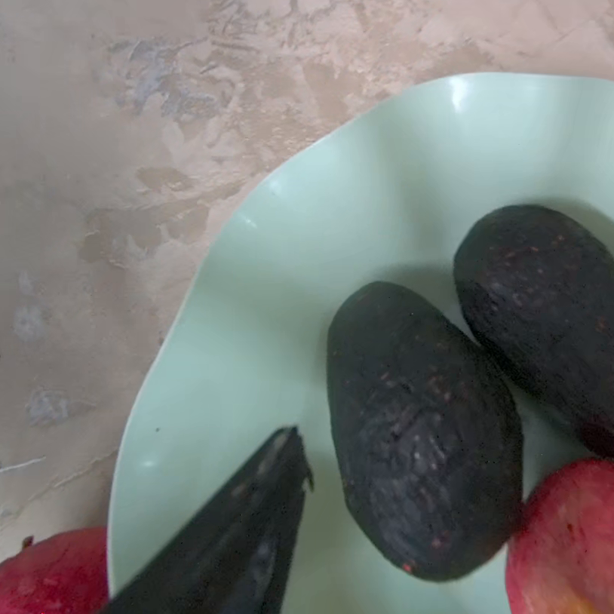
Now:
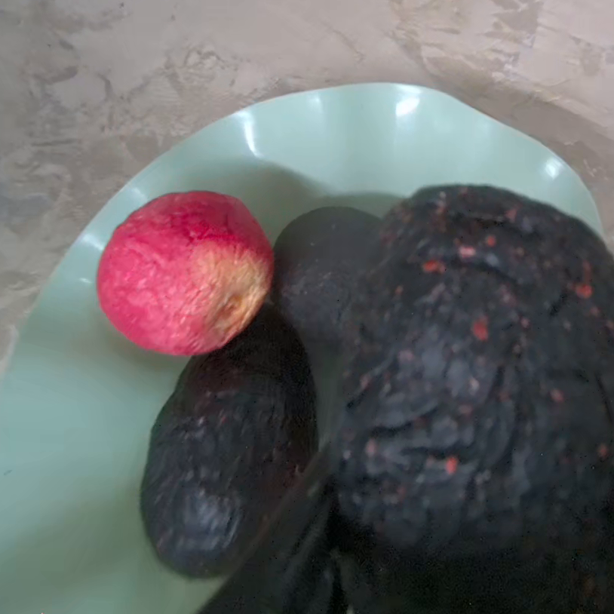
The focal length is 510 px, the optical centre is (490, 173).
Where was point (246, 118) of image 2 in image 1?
[457, 87]
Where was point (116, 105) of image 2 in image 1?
[299, 23]
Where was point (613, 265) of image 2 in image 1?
moved
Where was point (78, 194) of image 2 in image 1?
[248, 107]
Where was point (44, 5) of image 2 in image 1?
out of view
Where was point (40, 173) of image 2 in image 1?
[215, 75]
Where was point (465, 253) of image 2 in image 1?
moved
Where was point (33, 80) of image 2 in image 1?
out of view
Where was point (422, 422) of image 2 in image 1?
moved
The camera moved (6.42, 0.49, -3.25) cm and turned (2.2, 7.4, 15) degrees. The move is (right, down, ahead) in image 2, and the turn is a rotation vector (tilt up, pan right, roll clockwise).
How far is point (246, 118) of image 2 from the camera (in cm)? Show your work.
In image 1: (457, 87)
Lens distortion: small
Without the rotation = (457, 87) rotated by (-2.2, -7.4, -15) degrees = (372, 126)
Shift in x = 372 - 246 = 126 px
Pixels from centre = 372 - 490 = -118 px
Depth = (focal length * move right - pixels from centre * move ahead) / shift = (510 * 6.42 - (-118) * (-3.25)) / 126 = (3274.2 - 383.5) / 126 = 2890.7 / 126 = 22.9 cm
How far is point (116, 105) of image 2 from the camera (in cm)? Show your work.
In image 1: (299, 23)
Lens distortion: small, but non-square pixels can throw off triangulation
Depth by eye: about 29.9 cm
